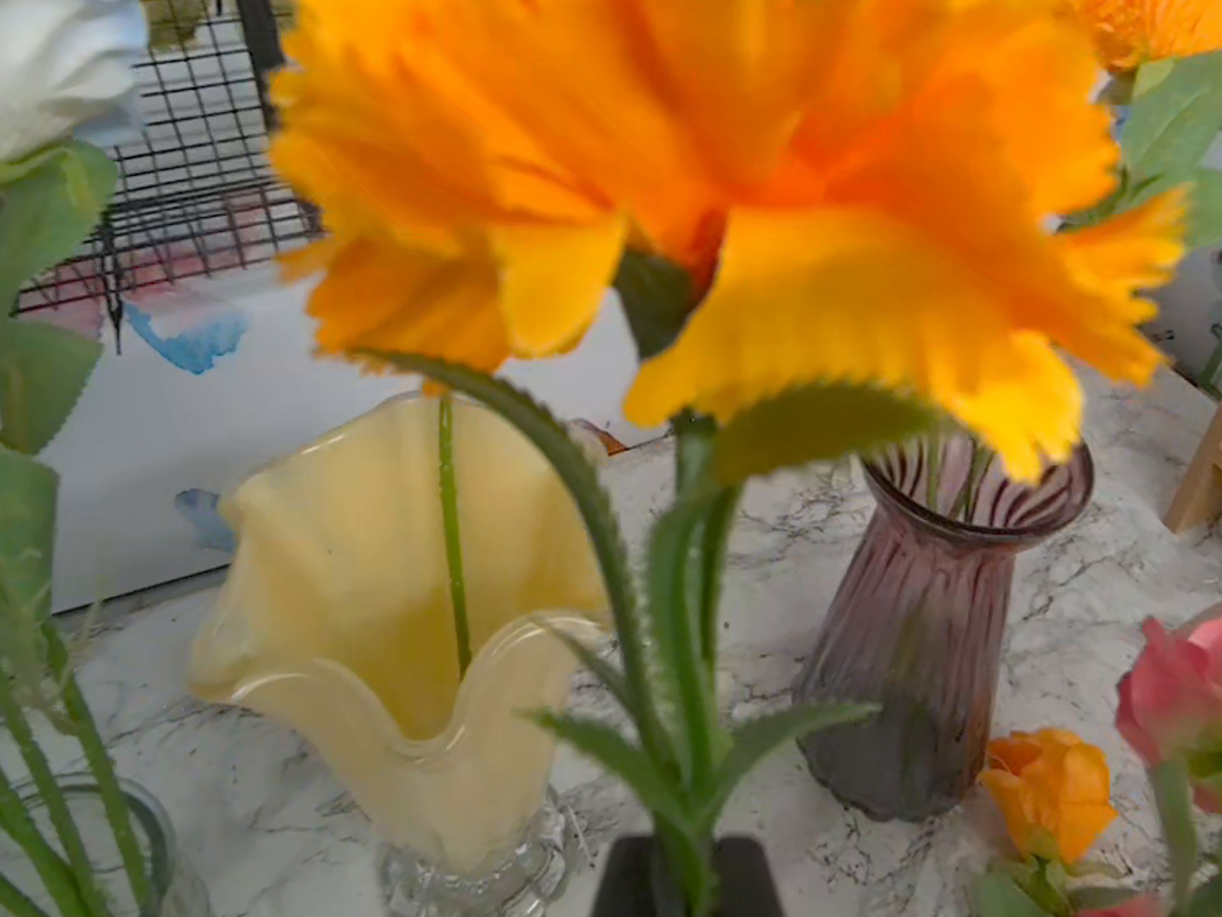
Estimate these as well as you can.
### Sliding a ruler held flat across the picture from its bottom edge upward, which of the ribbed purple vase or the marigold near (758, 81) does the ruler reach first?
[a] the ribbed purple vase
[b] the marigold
a

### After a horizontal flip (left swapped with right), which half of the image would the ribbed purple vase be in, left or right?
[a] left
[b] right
a

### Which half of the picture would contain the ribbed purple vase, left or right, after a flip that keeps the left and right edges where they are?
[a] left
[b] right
b

